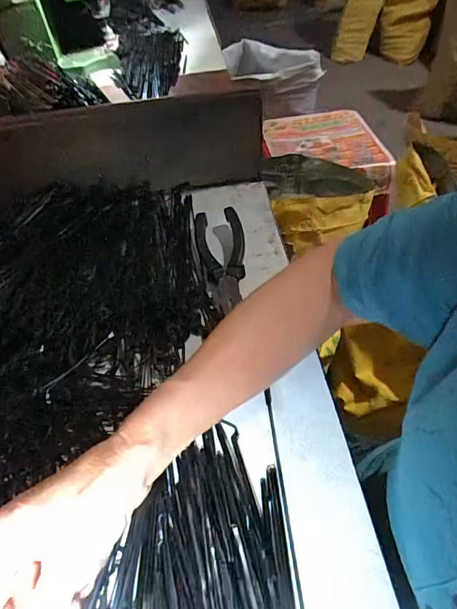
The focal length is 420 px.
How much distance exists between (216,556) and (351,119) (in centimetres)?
115.2

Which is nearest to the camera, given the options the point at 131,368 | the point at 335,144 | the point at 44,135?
the point at 131,368

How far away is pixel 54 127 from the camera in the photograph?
509 mm

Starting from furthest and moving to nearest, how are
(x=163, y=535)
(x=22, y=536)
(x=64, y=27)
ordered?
(x=64, y=27) > (x=163, y=535) > (x=22, y=536)

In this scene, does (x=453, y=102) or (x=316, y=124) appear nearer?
(x=316, y=124)

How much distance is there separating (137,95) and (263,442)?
0.717 meters

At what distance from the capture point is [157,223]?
50.9 cm

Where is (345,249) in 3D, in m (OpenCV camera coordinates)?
(0.086, -0.041, 0.312)

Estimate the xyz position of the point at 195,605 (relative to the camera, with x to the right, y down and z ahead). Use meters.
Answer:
(-0.020, 0.185, 0.259)

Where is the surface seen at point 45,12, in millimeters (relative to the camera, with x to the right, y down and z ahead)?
(-343, -547, 790)

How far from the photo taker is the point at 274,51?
1342 millimetres

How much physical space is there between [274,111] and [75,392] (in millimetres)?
1269

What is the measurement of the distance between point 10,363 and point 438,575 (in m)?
0.356

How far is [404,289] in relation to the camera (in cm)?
27.8

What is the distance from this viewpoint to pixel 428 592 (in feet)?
0.764

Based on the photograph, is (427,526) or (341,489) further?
(341,489)

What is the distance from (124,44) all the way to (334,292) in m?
0.868

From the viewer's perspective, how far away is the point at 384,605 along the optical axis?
257mm

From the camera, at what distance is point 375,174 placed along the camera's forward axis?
103.1 centimetres

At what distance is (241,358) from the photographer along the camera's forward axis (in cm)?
28.9

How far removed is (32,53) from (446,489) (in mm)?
972

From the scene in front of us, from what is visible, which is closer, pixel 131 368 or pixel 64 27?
pixel 131 368

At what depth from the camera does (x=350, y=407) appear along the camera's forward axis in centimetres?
86.4
